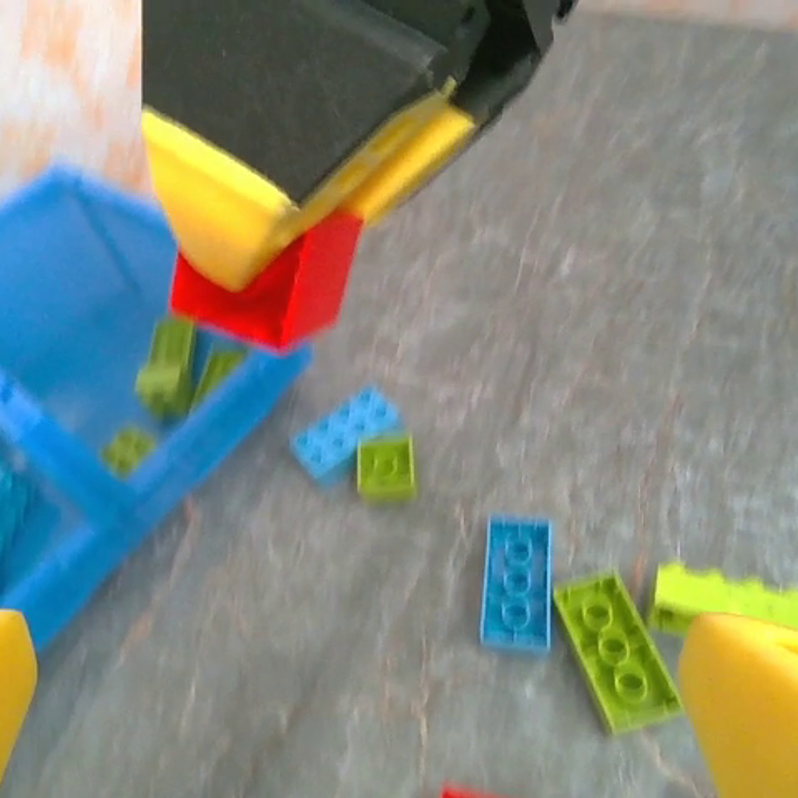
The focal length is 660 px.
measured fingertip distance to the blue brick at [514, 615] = 24.4 centimetres
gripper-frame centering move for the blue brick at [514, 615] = right: 7.7 centimetres, down: 15.8 centimetres
